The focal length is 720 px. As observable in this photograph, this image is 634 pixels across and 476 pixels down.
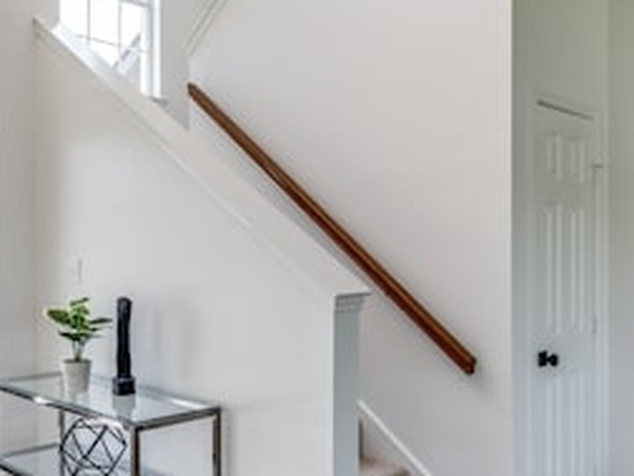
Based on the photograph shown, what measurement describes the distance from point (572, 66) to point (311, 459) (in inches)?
87.3

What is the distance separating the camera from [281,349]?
245cm

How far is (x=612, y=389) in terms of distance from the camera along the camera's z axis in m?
3.74

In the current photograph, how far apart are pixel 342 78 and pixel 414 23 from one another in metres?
0.44

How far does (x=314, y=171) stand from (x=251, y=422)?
1.51 meters

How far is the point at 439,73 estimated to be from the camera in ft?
10.5

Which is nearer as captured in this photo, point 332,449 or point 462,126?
point 332,449

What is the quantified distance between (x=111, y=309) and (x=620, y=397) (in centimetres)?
254

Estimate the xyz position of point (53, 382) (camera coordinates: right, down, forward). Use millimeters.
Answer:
(-1213, 663, 3145)

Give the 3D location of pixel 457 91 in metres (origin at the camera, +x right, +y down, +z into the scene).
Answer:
(0.57, -0.61, 3.14)

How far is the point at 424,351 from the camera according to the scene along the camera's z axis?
322cm

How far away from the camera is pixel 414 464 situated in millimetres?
3242

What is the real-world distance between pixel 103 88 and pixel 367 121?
1235mm

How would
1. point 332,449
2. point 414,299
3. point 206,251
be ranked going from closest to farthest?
point 332,449 → point 206,251 → point 414,299

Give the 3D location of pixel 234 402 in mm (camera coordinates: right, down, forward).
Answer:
(-312, 603, 2584)

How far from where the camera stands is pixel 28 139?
3.63m

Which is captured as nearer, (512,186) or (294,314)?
(294,314)

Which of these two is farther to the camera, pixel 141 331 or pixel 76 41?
pixel 76 41

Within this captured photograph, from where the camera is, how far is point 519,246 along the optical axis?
9.96 ft

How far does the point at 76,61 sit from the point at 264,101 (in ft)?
3.30

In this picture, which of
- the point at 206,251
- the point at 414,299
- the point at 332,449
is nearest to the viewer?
the point at 332,449

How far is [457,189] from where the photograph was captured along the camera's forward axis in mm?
3135

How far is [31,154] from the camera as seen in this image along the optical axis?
363 cm
